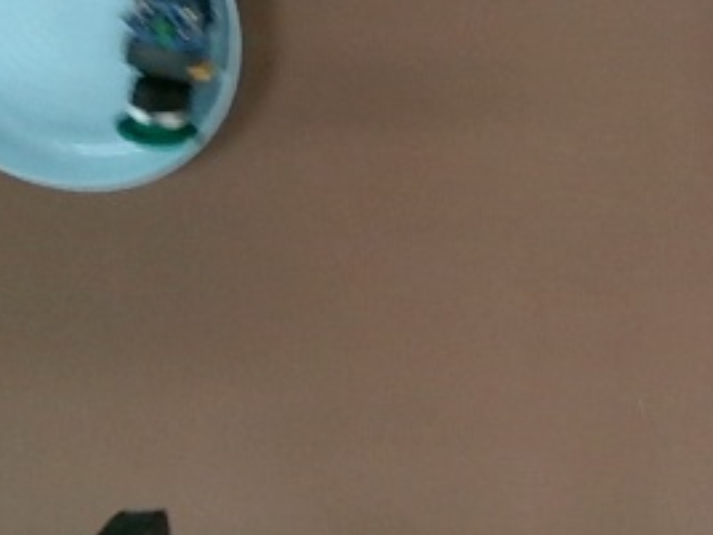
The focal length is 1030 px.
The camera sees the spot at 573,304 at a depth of 564 mm.
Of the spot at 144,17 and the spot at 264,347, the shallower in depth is the spot at 144,17.
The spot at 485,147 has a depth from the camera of 527 mm.
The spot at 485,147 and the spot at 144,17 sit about 176 mm from each other.
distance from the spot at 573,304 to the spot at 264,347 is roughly 180 mm
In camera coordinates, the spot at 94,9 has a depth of 532 mm.
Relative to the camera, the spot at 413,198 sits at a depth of 551 mm.
